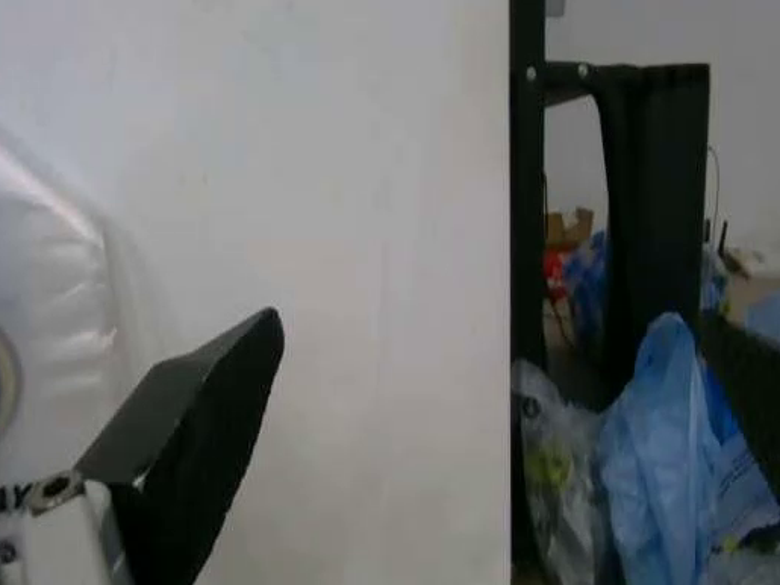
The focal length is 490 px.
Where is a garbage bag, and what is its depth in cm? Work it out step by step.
Position in the image: (570, 516)
Opposite edges: (530, 504), (596, 495)
Size in pixels = sqrt((596 - 530)**2 + (504 - 495)**2) = 67 px
True size ~ 9.3 cm
Depth = focal length * true size / size in pixels = 490 * 9.3 / 67 = 68.0 cm
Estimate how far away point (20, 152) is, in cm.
35.9
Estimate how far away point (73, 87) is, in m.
0.367
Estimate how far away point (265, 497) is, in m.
0.434
